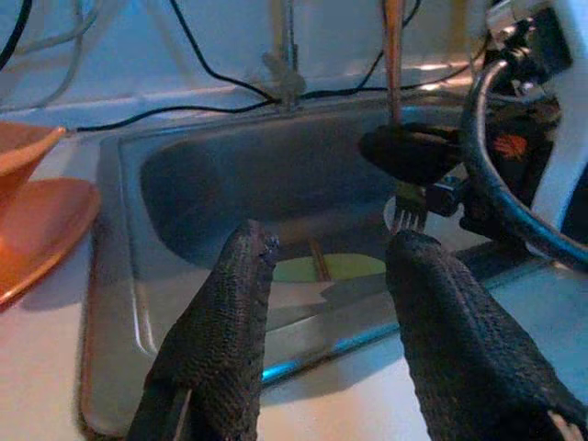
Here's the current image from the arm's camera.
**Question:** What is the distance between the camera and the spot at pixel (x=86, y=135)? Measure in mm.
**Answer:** Approximately 459 mm.

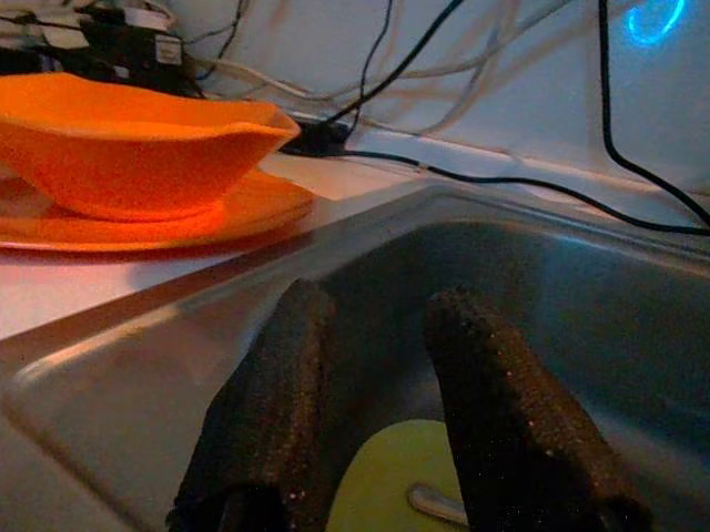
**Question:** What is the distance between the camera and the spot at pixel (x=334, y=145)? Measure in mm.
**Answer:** Approximately 516 mm.

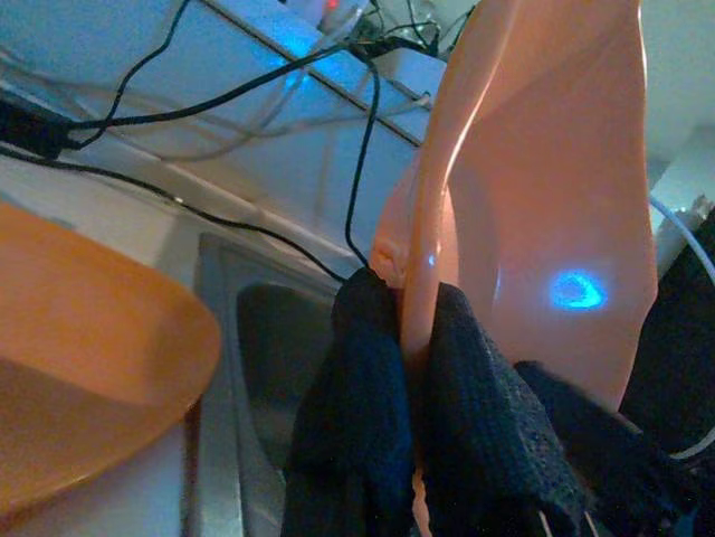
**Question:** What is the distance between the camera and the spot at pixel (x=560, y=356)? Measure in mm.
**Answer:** Approximately 208 mm.

